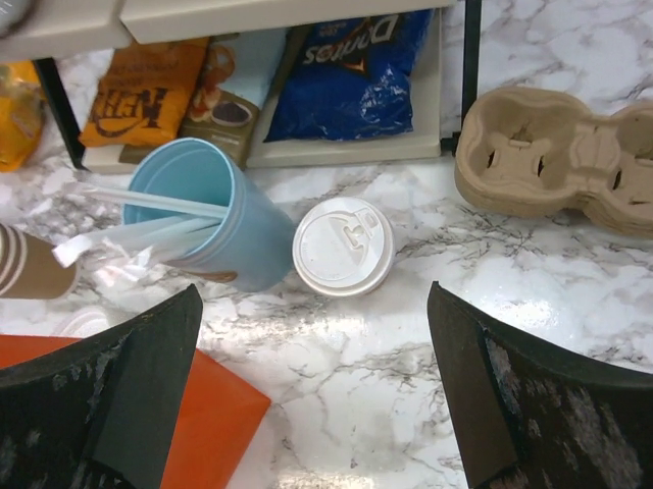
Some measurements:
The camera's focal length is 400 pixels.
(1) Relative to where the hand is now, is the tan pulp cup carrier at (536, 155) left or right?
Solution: right
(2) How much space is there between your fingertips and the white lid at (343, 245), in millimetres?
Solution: ~191 millimetres
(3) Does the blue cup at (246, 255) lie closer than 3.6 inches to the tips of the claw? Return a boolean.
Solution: false
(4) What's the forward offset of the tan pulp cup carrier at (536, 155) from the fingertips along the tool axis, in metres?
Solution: ~0.23 metres
